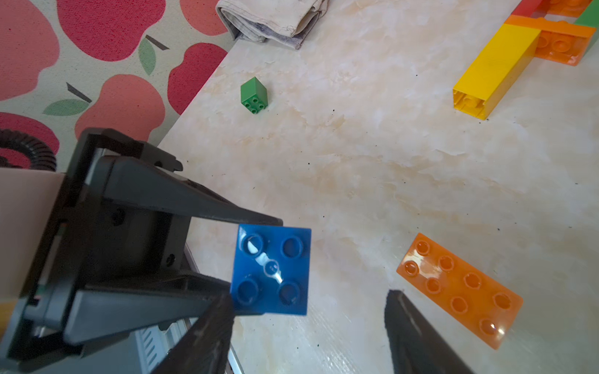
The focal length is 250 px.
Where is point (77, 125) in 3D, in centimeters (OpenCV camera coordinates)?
(-46.2, -12.1, 52.0)

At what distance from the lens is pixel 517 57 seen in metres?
0.21

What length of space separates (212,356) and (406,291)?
0.622 ft

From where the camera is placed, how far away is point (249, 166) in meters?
0.38

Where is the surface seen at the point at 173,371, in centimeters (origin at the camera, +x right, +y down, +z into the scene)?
(-3.2, 4.3, 6.7)

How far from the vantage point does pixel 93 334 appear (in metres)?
0.10

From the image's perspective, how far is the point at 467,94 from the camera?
221mm

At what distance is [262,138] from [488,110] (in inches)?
11.39

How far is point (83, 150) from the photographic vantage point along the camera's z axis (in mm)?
123

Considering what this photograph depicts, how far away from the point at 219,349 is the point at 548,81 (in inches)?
12.66

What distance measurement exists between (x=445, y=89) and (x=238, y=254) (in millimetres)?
277

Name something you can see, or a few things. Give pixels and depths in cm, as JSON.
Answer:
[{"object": "orange brick", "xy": [458, 290], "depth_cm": 15.9}]

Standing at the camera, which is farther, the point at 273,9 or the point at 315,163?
the point at 273,9

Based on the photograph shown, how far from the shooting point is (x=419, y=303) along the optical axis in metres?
0.22

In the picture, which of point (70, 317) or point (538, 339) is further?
point (538, 339)

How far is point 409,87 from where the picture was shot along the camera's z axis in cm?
28.6

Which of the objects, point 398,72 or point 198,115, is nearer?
point 398,72

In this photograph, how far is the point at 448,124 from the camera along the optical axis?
0.819ft
